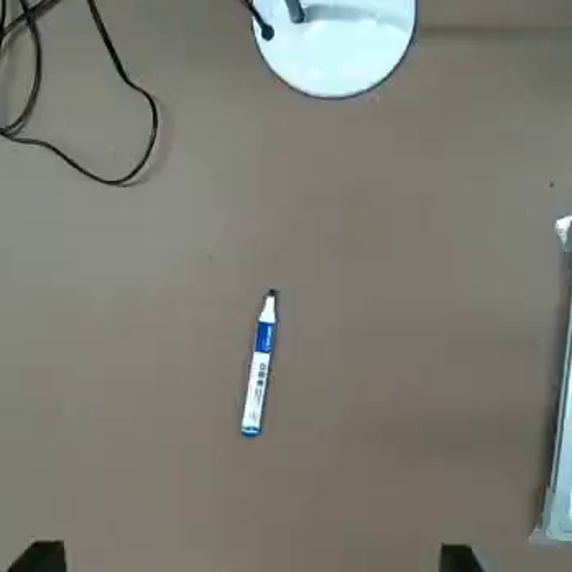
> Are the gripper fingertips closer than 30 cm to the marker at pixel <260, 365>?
no
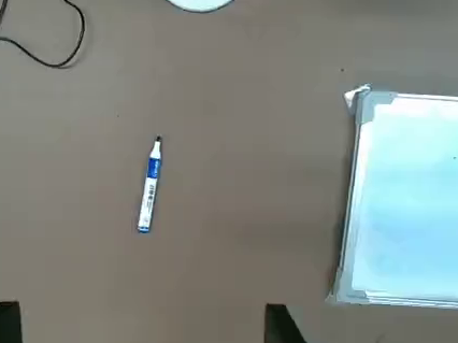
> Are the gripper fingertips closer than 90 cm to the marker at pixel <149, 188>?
yes
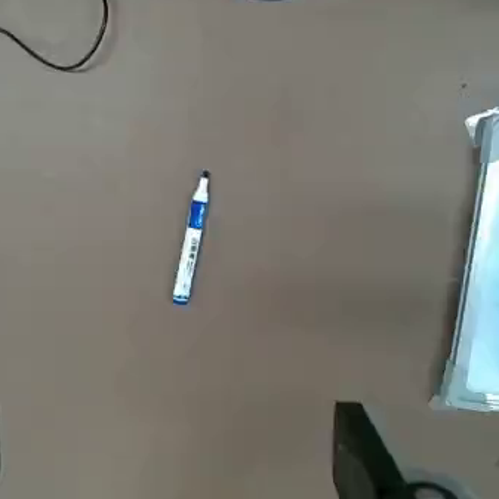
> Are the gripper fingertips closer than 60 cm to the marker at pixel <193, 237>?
yes
